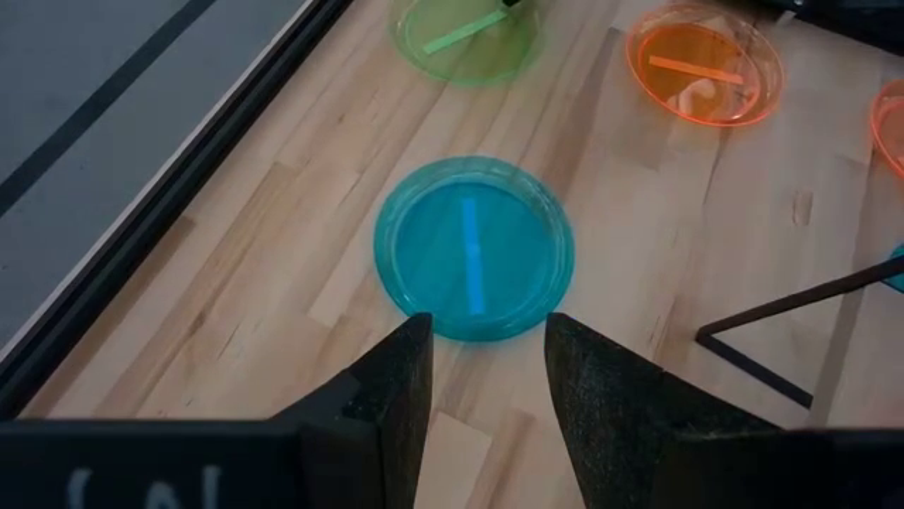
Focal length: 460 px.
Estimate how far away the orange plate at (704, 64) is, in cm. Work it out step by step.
True span: about 15.9 cm
Edge pixels: (630, 35), (778, 94)
Span in the image = sqrt((778 - 630)^2 + (94 - 35)^2) = 159 px
Depth = focal length * true span / span in the image = 460 * 15.9 / 159 = 46.0 cm
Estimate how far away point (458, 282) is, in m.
0.36
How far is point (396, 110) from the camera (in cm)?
41.7
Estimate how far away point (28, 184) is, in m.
1.26
